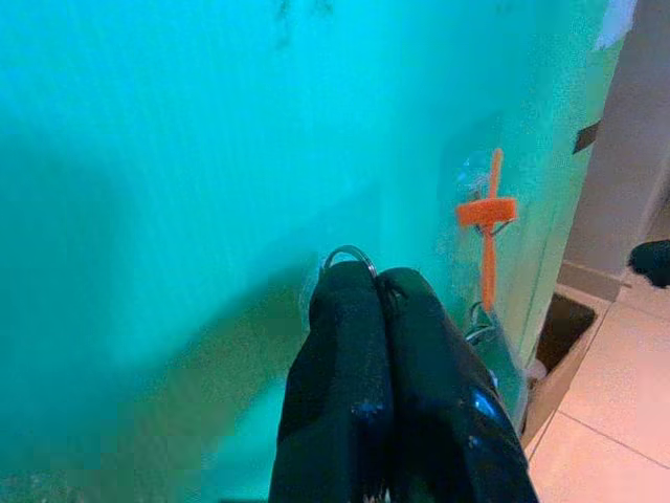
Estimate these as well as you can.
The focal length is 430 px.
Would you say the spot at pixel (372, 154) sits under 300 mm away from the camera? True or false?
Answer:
True.
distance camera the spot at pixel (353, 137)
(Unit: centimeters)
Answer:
About 10.7 cm.
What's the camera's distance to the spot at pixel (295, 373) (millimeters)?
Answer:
About 71 mm.
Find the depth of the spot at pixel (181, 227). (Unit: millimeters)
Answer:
About 78 mm.
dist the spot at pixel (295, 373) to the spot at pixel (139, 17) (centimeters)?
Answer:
About 6.0 cm.
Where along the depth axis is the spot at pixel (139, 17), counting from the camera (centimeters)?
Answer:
About 6.3 cm.
